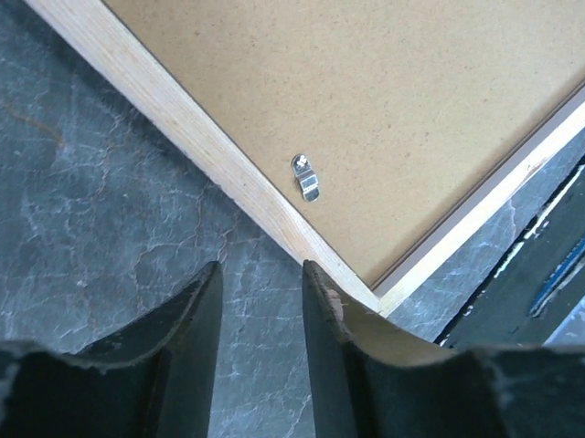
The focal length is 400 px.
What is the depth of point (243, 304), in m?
0.201
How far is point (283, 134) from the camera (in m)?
0.160
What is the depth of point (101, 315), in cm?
17.4
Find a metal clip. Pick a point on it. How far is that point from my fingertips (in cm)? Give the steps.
Where the fingertips would meet: at (260, 269), depth ≈ 14.9 cm
Metal clip: at (306, 177), depth ≈ 17.0 cm
Ahead = object depth - fingertip depth = 17.0 - 14.9 = 2.1 cm
Right of the fingertips ≈ 1.9 cm
Down from the fingertips ≈ -3.7 cm
Distance = √(ahead² + right² + down²) = √(2.1² + 1.9² + (-3.7)²) = 4.7 cm
